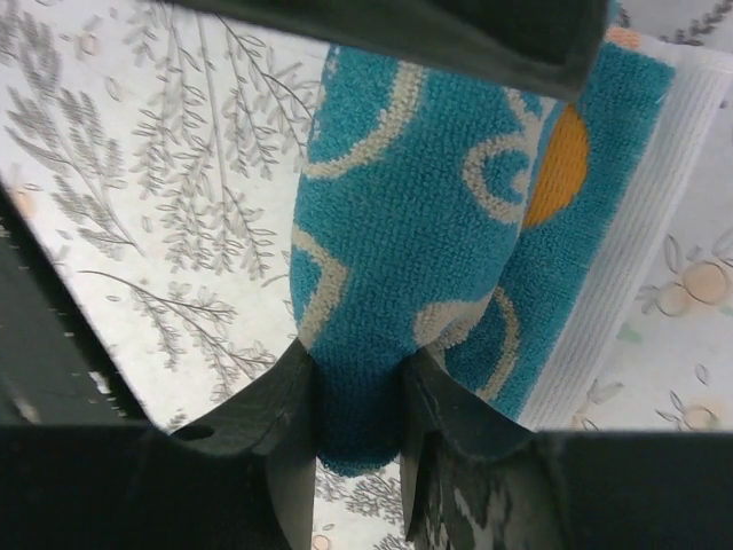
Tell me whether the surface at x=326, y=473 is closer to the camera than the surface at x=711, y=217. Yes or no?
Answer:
no
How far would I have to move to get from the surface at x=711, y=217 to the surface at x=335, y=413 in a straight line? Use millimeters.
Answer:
119 mm
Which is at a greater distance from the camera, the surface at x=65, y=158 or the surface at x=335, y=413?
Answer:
the surface at x=65, y=158
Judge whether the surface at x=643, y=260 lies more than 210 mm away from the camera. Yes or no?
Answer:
no
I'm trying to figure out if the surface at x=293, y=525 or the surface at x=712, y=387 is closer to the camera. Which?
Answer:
the surface at x=293, y=525
